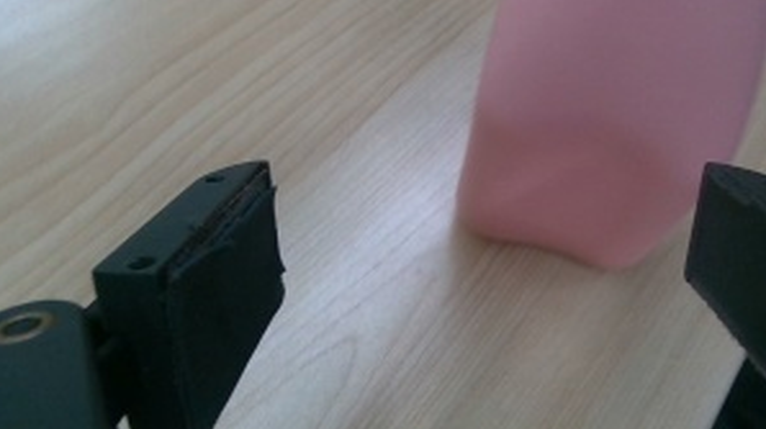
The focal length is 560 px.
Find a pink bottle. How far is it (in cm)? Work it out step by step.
Position in the image: (618, 111)
Opposite edges: (495, 28), (754, 94)
Size in pixels = sqrt((754 - 495)^2 + (94 - 28)^2) = 267 px
Real size: about 6.3 cm
Distance from the camera = focal length * real size / size in pixels = 560 * 6.3 / 267 = 13.2 cm
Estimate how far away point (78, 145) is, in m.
0.195
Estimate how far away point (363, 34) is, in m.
0.235
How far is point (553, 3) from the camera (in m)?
0.121
